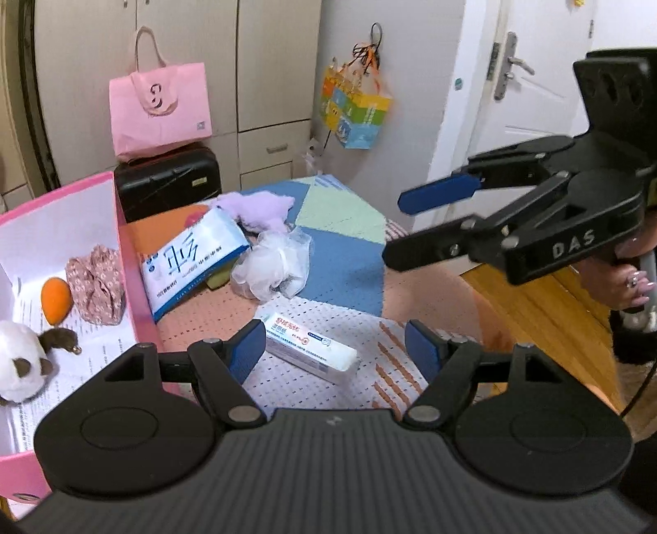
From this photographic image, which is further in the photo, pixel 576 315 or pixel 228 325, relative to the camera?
pixel 576 315

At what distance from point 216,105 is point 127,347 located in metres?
0.95

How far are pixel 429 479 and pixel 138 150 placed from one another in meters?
0.94

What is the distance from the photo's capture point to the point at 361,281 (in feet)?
1.09

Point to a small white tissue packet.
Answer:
(310,347)

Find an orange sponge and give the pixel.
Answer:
(56, 300)

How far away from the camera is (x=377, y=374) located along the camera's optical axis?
249 millimetres

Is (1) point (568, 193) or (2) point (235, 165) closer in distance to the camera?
(1) point (568, 193)

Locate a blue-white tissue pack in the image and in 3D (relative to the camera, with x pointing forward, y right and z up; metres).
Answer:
(193, 259), at (0.275, -0.133, -0.005)

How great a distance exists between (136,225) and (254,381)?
286mm

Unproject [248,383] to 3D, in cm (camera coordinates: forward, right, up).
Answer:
(23.0, -6.8, -10.6)

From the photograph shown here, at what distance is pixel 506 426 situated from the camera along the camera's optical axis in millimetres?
48

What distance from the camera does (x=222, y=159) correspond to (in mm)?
1072

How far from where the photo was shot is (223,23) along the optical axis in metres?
0.74

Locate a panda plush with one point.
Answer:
(17, 366)

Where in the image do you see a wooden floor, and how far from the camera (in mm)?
(534,296), 1274 mm

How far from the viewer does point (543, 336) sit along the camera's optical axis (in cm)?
107.7

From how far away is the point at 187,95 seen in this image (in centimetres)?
74.5

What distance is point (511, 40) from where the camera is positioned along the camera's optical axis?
0.57 meters

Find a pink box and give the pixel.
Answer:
(127, 263)

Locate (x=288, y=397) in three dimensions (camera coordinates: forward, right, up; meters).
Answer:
(0.224, -0.034, -0.115)

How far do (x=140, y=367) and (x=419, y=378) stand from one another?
0.23 m

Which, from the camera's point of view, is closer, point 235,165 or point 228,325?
point 228,325
